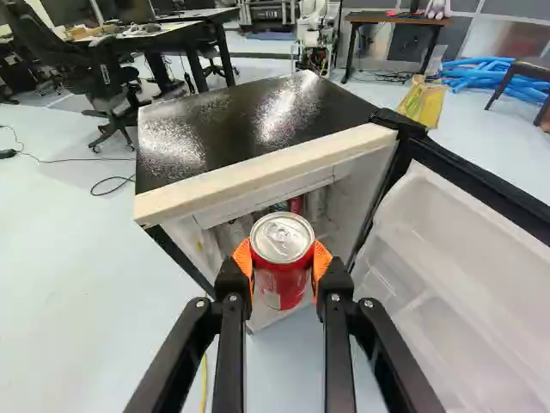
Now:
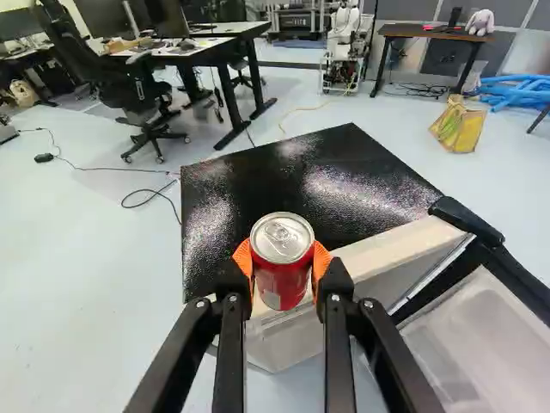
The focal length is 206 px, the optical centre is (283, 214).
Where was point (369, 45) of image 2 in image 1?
[337, 32]
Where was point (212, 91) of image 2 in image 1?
[183, 80]
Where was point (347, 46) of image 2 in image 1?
[316, 33]
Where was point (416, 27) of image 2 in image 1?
[380, 13]
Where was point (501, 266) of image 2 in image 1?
[427, 152]
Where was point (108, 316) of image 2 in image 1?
[81, 298]
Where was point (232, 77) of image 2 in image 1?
[204, 66]
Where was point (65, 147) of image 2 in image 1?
[29, 142]
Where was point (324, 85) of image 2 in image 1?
[296, 73]
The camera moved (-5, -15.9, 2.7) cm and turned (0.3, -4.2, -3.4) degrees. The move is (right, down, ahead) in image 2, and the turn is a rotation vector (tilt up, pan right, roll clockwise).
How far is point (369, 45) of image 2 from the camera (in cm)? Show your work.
Same point in image 1: (337, 32)
Lens distortion: small
With the camera's turn undone = (337, 32) rotated by (-0.3, 4.2, 3.4) degrees = (364, 34)
Shift in y = 34 − 45 = -11 px
Pixels from centre = 34 − 214 = -180 px
Depth = (focal length × move down − pixels from centre × move ahead) / shift = (206 × (-15.9) − (-180) × 2.7) / (-11) = (-3275.4 − (-486)) / (-11) = -2789.4 / (-11) = 253.6 cm
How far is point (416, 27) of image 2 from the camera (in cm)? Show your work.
Same point in image 1: (380, 13)
Lens distortion: too large to triangulate
Depth ≈ 223.1 cm
